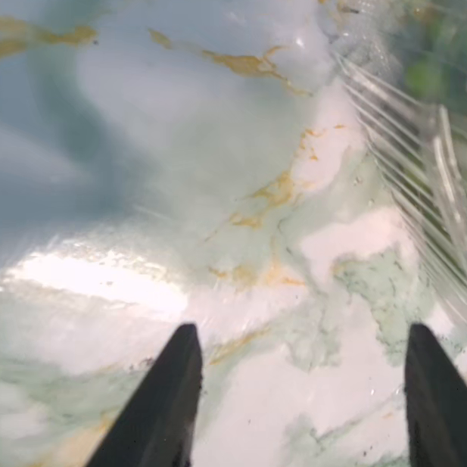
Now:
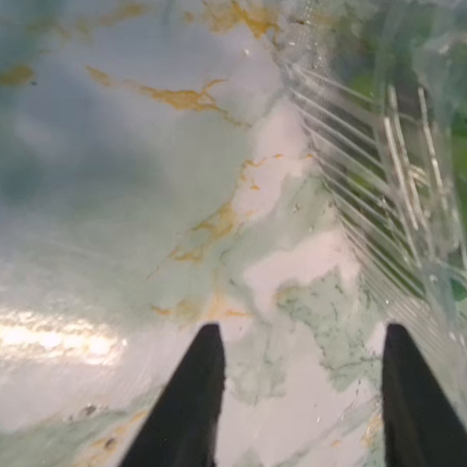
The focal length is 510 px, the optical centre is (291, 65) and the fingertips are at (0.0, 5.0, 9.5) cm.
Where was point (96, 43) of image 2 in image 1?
[157, 4]
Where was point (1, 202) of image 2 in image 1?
[64, 159]
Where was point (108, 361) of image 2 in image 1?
[167, 317]
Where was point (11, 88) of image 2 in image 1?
[75, 47]
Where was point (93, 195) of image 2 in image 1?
[153, 158]
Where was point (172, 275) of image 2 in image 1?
[230, 239]
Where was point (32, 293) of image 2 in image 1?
[96, 247]
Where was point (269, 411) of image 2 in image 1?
[323, 379]
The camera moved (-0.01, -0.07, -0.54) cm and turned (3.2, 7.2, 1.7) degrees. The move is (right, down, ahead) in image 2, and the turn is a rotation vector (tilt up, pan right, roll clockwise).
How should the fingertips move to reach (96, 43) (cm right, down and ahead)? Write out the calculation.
Match in image 1: (157, 4)
Lens distortion: small
With the camera's turn undone = (157, 4) rotated by (-3.2, -7.2, -1.7) degrees = (85, 36)
Disparity in x = 85 - 96 = -11 px
Pixels from centre = 85 - 291 = -206 px
Depth = (focal length * move right - pixels from centre * move ahead) / disparity = (510 * (-0.01) - (-206) * (-0.54)) / (-11) = (-5.1 - 111.24) / (-11) = -116.34 / (-11) = 10.6 cm
Right of the camera = (x - centre x) * depth / focal length = (96 - 291) * 10.6 / 510 = -4.1 cm
Down from the camera = (y - centre y) * depth / focal length = (43 - 65) * 10.6 / 510 = -0.5 cm
Offset = (right, down, depth) - fingertips = (-4.1, -0.5, 10.6) - (0.0, 5.0, 9.5) = (-4.1, -5.5, 1.1) cm
Would the fingertips close on that exact spot? no
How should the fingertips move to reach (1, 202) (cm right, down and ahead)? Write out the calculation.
Match in image 1: (64, 159)
Lens distortion: small, but non-square pixels can throw off triangulation
Estimated depth ~ 9.8 cm
Right of the camera = (x - centre x) * depth / focal length = (1 - 291) * 9.8 / 510 = -5.6 cm
Down from the camera = (y - centre y) * depth / focal length = (202 - 65) * 9.8 / 510 = 2.6 cm
Offset = (right, down, depth) - fingertips = (-5.6, 2.6, 9.8) - (0.0, 5.0, 9.5) = (-5.6, -2.4, 0.3) cm
Would the fingertips close on that exact spot? no
